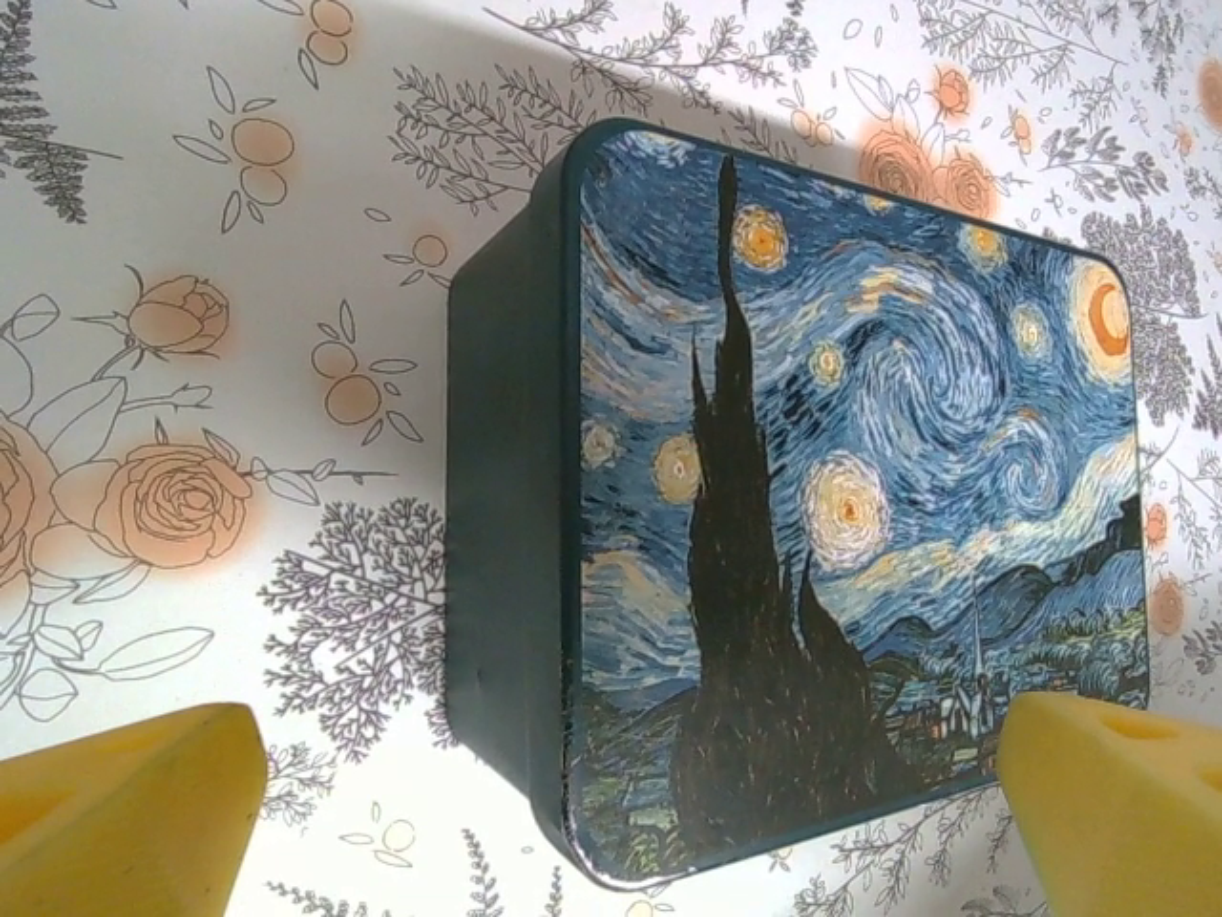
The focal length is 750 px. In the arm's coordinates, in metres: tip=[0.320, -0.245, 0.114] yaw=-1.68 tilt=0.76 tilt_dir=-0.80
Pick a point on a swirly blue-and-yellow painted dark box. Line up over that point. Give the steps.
Swirly blue-and-yellow painted dark box: pixel (839, 478)
Spot straight below the gripper: (540, 694)
Offset right in the picture ≈ 0.061 m
Offset up in the picture ≈ 0.035 m
Picture right, in the arm's axes = (cos(yaw), sin(yaw)) = (cos(-1.68), sin(-1.68)) = (-0.109, -0.994)
Picture up, in the arm's axes = (-sin(yaw), cos(yaw)) = (0.994, -0.109)
Move = offset right * picture right + offset up * picture up = 0.061 * (-0.109, -0.994) + 0.035 * (0.994, -0.109) = (0.028, -0.064) m
Target = tip + move = (0.320, -0.245) + (0.028, -0.064) = (0.348, -0.309) m
Length of the move = sqrt(0.028^2 + (-0.064)^2) = 0.070 m
Lined up before moving (within 0.02 m)? 0.070 >= 0.02, so no
